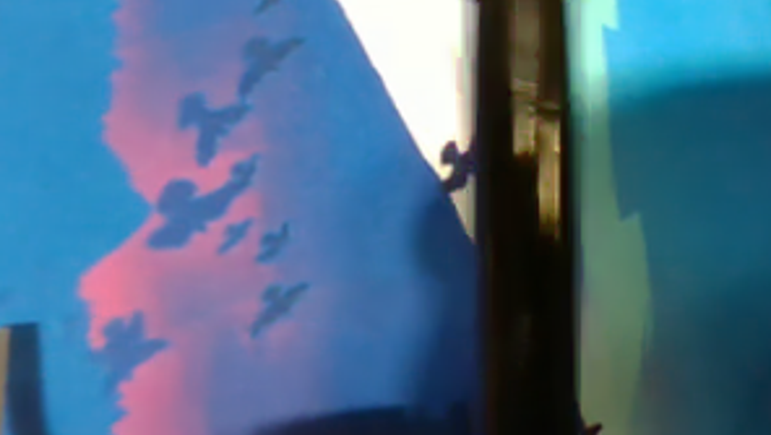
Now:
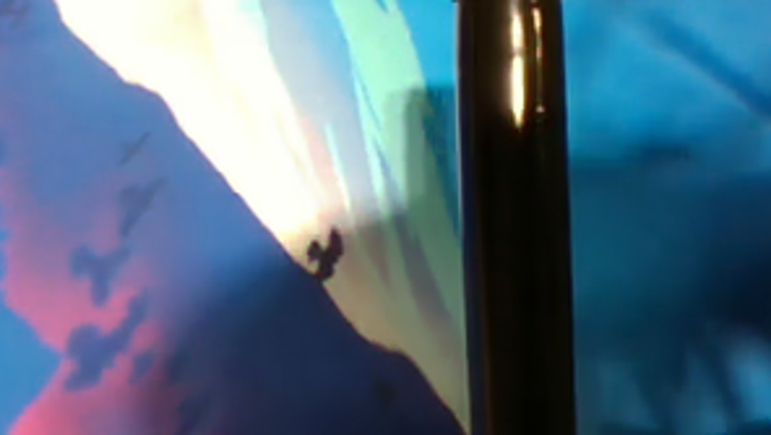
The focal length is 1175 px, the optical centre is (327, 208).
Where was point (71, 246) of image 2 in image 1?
[184, 92]
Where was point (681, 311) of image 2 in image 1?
out of view
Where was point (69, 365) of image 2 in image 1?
[157, 221]
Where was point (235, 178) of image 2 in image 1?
[378, 52]
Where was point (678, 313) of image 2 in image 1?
out of view
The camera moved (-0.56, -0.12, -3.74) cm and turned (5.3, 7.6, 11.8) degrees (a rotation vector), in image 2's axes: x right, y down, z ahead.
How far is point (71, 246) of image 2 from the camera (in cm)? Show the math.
In image 1: (184, 92)
Lens distortion: small
With the camera's turn undone = (184, 92) rotated by (-5.3, -7.6, -11.8) degrees = (14, 247)
Disparity in x = 14 − 71 = -57 px
Pixels from centre = 14 − 327 = -313 px
Depth = (focal length × move right − pixels from centre × move ahead) ÷ disparity = (1175 × (-0.56) − (-313) × (-3.74)) ÷ (-57) = (-658 − 1170.62) ÷ (-57) = -1828.62 ÷ (-57) = 32.1 cm
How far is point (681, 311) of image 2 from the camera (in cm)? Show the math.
In image 1: out of view, so can't triangulate
Estimated depth ≈ 35.8 cm
